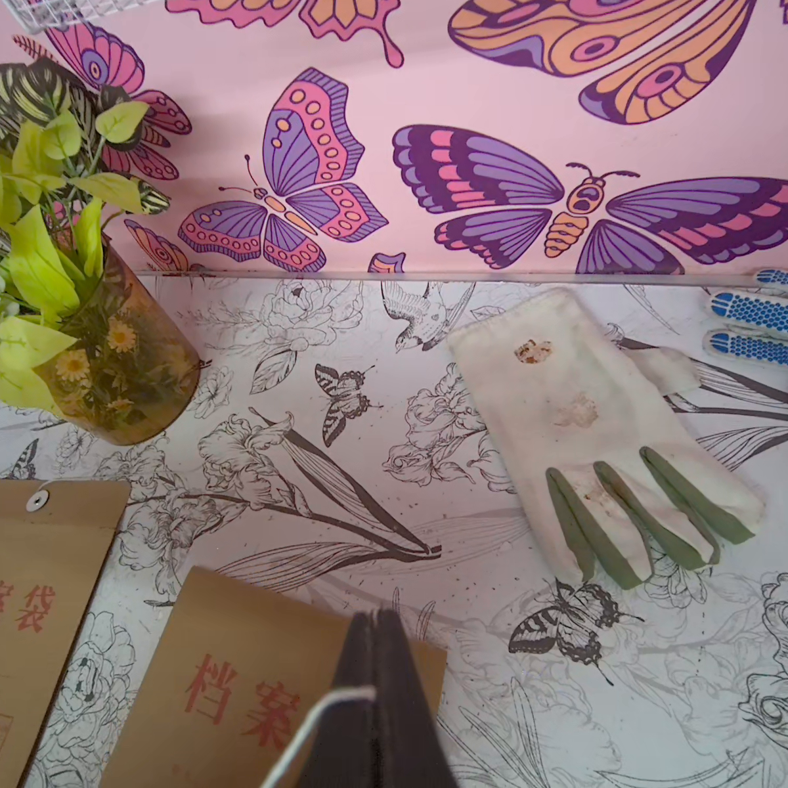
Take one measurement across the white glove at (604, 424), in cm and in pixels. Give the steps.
Physical size ≈ 23.8 cm
Edge pixels: (544, 292), (664, 553)
Apparent size = √((664 - 544)² + (553 - 292)²) = 287 px
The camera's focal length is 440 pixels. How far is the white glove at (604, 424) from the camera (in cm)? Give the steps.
Depth = focal length · physical size / apparent size = 440 · 23.8 / 287 = 36.5 cm
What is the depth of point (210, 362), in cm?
53.5
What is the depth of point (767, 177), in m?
0.362
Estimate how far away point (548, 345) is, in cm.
42.3
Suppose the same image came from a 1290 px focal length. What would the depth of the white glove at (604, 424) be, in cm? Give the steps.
Depth = focal length · physical size / apparent size = 1290 · 23.8 / 287 = 107.0 cm
